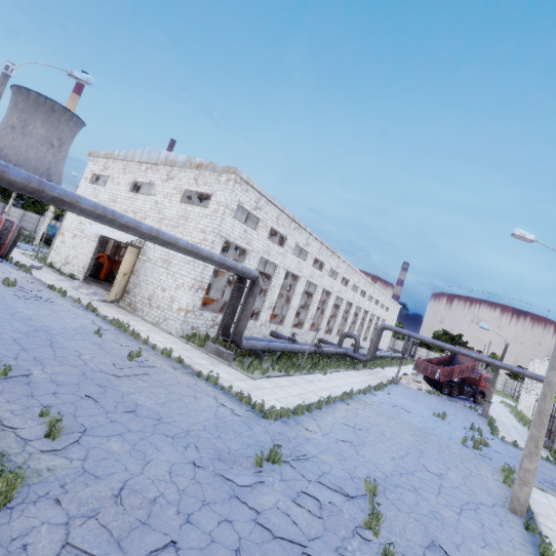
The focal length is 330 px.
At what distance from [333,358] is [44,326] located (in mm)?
25085

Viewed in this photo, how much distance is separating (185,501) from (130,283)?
19947 millimetres

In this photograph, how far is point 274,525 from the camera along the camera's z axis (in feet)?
22.6

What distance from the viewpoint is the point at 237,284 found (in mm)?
19187

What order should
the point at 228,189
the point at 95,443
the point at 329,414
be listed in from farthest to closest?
the point at 228,189
the point at 329,414
the point at 95,443

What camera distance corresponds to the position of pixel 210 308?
27.9m

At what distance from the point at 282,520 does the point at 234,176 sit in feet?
61.6

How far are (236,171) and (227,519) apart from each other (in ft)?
60.9

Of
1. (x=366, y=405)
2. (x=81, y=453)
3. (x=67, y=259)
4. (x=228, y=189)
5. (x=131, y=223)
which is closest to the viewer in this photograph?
(x=81, y=453)

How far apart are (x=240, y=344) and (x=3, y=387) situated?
11.6 metres

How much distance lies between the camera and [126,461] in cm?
738

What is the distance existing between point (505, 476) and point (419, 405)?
10659 mm

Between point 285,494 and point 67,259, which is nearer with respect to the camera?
point 285,494

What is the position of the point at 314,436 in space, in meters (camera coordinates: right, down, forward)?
(1.36, 5.85, 12.38)

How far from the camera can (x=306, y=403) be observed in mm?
15560

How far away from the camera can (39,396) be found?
343 inches

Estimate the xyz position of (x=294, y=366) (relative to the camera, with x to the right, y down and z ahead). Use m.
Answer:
(1.15, 5.94, 22.36)

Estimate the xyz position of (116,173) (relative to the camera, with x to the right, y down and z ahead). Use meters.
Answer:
(-13.98, -9.06, 28.38)

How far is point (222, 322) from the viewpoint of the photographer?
19.1m

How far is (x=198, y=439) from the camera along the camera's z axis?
932 cm

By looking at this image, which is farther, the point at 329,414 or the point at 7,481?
the point at 329,414

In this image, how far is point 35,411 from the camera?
798cm

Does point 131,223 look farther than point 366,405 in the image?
No
